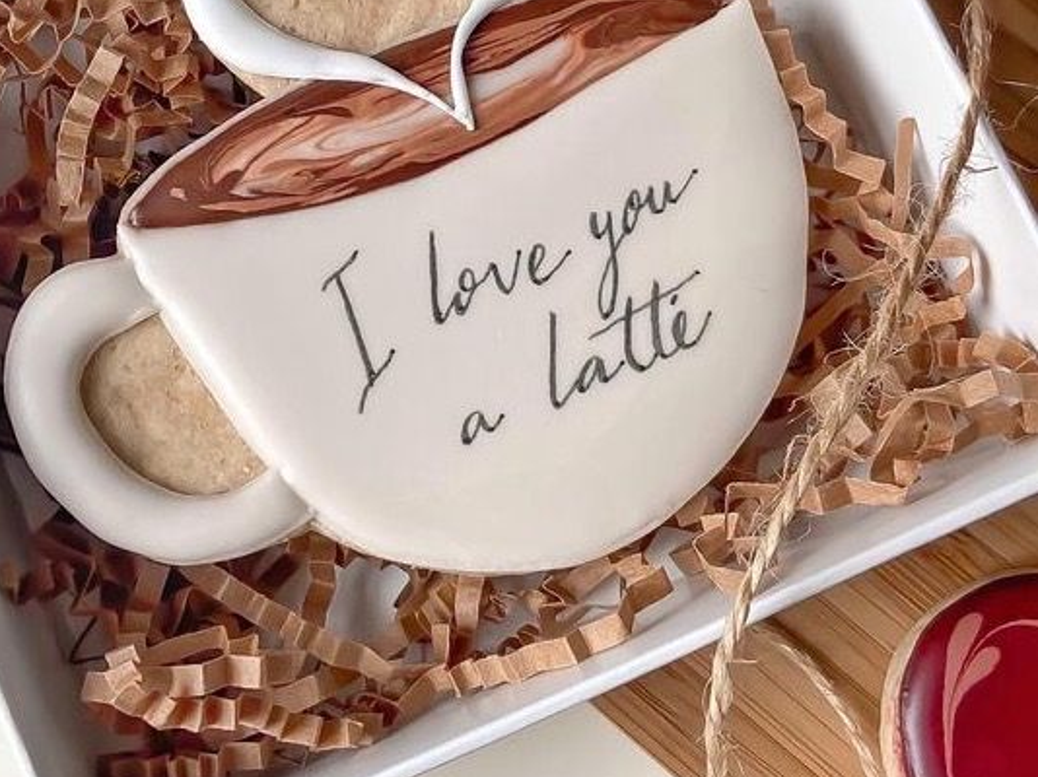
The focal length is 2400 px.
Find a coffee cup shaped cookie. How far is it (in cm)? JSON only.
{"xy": [449, 265], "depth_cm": 29.0}
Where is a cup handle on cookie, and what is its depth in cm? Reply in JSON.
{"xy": [84, 451], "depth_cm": 28.7}
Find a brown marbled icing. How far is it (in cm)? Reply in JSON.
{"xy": [413, 129], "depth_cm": 29.0}
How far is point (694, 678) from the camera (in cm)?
32.2
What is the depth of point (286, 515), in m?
0.290
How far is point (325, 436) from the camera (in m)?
0.288
